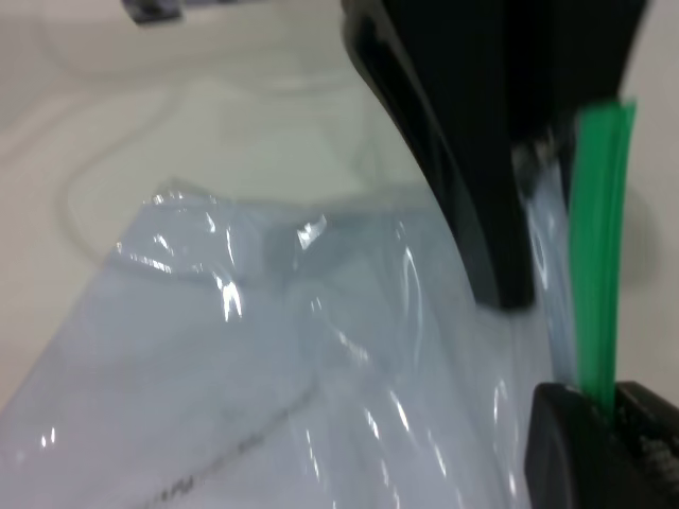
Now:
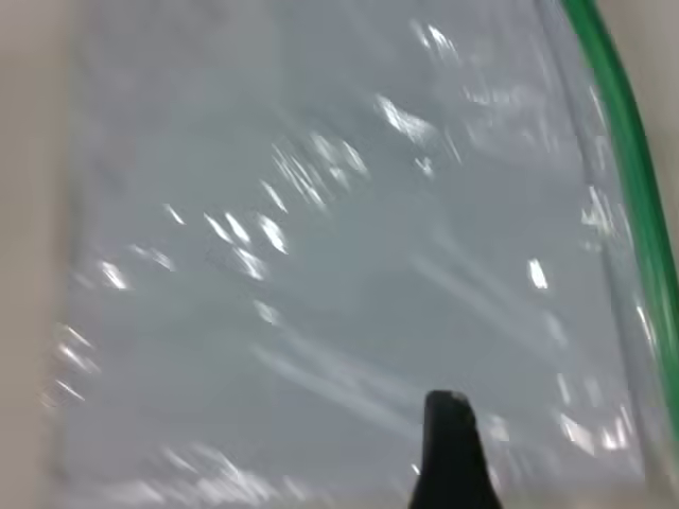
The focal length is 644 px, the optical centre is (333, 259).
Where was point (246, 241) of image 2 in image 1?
out of view
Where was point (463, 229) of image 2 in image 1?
out of view
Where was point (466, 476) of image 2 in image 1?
on the gripper
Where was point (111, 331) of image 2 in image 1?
out of view
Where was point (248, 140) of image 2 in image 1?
out of view
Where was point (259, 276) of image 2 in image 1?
out of view
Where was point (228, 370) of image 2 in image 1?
out of view
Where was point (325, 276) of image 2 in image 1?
out of view
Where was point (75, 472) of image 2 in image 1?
out of view
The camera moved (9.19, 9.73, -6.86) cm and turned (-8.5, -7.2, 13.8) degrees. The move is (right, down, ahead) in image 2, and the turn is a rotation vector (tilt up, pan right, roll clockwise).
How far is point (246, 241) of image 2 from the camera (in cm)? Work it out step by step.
In image 1: out of view, so can't triangulate
Depth by eye ≈ 25.5 cm
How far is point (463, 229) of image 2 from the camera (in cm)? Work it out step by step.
In image 1: out of view, so can't triangulate
Depth by eye ≈ 22.9 cm
